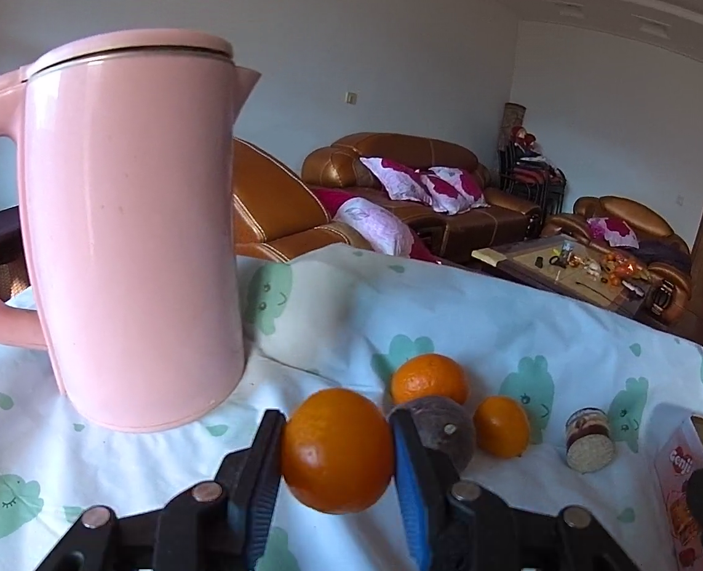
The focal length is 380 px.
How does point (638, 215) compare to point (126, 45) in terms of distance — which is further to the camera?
point (638, 215)

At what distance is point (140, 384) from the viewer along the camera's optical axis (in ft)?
0.587

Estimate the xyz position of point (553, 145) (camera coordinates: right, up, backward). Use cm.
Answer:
(239.4, 171.4, -379.7)

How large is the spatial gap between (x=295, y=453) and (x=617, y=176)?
4580mm

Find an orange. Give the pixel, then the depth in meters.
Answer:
(338, 449), 0.094 meters

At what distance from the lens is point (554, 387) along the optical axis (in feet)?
0.794

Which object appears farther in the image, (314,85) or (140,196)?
(314,85)

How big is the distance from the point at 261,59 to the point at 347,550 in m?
2.519

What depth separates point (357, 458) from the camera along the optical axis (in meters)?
0.094

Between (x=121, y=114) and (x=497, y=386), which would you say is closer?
(x=121, y=114)

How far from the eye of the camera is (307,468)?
0.092m

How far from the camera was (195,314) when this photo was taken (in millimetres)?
195

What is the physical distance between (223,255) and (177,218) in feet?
0.153

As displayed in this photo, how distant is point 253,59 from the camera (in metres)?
1.997

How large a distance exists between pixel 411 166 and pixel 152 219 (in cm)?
284.5

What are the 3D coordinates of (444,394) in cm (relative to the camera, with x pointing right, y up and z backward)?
(5.5, -6.2, -20.9)

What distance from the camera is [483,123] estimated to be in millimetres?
3825

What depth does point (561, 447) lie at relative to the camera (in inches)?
8.43
